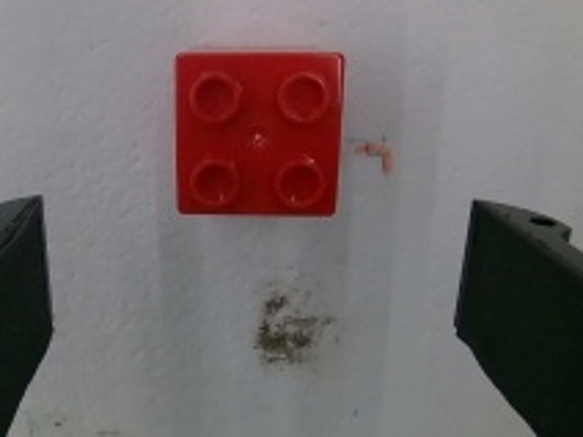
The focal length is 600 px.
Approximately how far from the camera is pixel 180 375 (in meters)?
0.173

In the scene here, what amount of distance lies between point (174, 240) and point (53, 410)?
67mm

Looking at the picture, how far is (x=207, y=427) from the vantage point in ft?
0.586

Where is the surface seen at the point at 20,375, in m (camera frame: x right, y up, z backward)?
(-0.041, -0.024, -0.085)

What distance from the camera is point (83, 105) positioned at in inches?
5.81

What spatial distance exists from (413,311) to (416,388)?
25mm

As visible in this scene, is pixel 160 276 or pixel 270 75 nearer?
pixel 270 75

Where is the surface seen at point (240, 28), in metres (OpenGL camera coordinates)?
(-0.013, 0.047, -0.146)

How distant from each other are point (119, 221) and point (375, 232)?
0.069 m

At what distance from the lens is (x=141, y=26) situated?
0.143 meters

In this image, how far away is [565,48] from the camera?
155 millimetres

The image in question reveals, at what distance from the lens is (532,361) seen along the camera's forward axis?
9.3cm

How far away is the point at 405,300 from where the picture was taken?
17.1 centimetres

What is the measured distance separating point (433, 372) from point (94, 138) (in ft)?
0.377

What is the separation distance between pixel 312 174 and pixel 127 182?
0.061m

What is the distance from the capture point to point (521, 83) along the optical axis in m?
0.156

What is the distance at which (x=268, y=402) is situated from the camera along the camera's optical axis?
0.177 metres

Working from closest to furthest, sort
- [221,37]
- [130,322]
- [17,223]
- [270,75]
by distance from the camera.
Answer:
[17,223], [270,75], [221,37], [130,322]

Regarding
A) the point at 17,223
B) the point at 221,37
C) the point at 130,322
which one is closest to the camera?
the point at 17,223

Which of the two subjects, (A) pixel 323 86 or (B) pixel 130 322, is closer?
(A) pixel 323 86

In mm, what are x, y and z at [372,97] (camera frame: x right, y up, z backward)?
(19, 30, -154)

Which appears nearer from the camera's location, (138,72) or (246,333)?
(138,72)

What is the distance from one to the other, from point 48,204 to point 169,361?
0.057 metres
